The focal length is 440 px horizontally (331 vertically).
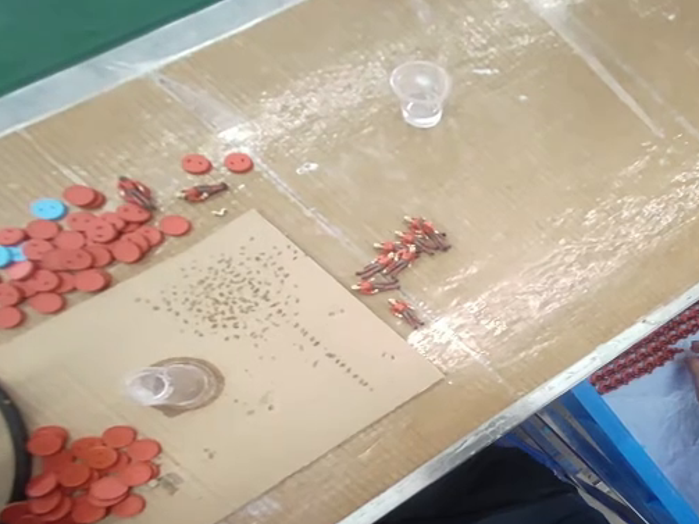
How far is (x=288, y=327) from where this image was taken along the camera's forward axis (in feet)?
1.012

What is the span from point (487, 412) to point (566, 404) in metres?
0.157

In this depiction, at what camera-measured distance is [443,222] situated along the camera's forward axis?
328mm

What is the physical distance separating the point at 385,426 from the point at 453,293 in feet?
0.428

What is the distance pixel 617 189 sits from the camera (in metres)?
0.318

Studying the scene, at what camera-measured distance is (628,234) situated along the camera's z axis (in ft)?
0.995

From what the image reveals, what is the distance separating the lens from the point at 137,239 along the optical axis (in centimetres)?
34.6

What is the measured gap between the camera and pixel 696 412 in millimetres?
410

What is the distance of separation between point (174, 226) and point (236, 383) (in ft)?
0.470

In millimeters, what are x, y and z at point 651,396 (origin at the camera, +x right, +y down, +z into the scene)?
(359, 204, 426)

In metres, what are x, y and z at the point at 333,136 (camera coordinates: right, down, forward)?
(-0.004, -0.111, 0.364)

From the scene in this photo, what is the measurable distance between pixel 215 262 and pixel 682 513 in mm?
490

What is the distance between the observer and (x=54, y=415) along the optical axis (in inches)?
12.19

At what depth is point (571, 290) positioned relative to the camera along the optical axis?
0.954 feet

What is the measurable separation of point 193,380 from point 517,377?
0.682 feet

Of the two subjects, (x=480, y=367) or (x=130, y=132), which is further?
(x=130, y=132)

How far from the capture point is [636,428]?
0.415 m

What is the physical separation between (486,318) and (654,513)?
32.6 centimetres

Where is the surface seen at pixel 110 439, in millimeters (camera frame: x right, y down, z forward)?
(-144, 146, 294)
